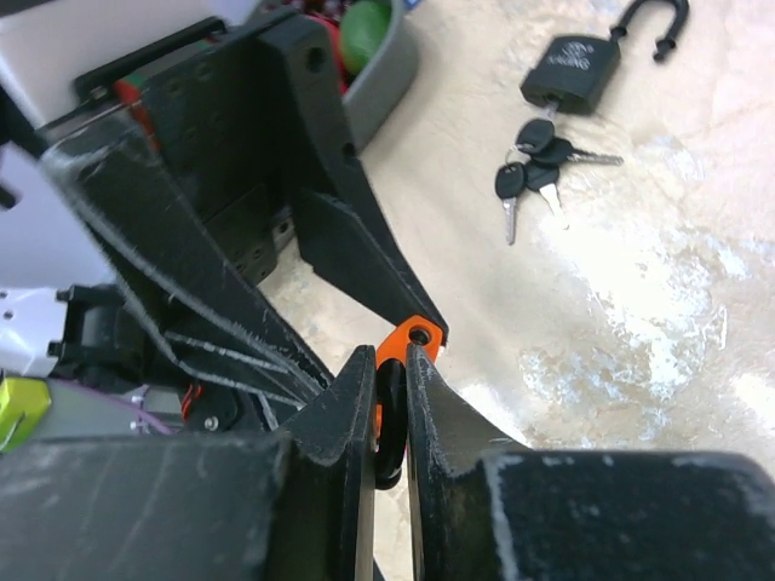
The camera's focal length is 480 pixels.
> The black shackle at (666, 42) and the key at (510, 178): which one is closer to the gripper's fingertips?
The key.
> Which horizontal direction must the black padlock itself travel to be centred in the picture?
Left.
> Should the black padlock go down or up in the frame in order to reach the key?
Down.
